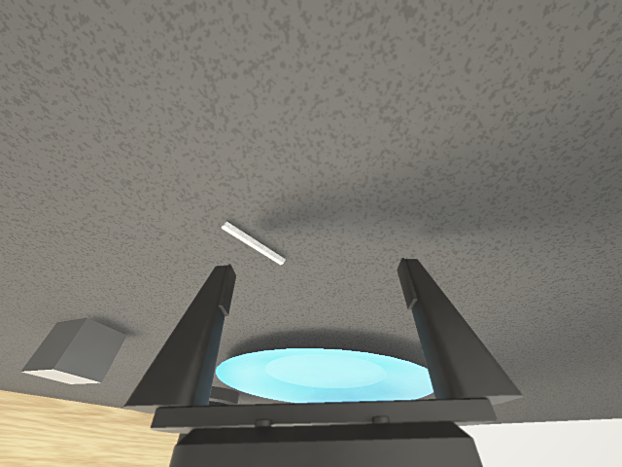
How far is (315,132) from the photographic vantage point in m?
0.096

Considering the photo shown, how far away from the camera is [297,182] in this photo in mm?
113

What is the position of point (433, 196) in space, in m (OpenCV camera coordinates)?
(0.055, -0.017, 0.115)

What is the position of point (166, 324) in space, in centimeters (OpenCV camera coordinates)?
(-13.7, 8.6, 24.3)

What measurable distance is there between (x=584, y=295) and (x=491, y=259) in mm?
84

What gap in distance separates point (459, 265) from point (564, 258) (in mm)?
54

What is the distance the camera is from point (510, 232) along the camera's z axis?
129mm

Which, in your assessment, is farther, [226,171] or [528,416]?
[528,416]

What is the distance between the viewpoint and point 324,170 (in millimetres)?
108

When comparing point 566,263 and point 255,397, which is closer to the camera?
point 566,263

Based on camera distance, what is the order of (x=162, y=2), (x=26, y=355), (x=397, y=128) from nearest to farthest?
1. (x=162, y=2)
2. (x=397, y=128)
3. (x=26, y=355)

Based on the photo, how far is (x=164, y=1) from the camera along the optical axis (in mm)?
71

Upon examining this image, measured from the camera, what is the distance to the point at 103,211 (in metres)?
0.134

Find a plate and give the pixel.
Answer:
(325,376)

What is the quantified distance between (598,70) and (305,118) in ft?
0.296

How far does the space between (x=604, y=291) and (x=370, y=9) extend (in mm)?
217

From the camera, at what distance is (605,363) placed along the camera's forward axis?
25.6cm

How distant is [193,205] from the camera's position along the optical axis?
0.418ft

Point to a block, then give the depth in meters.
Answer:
[76, 352], 0.227 meters
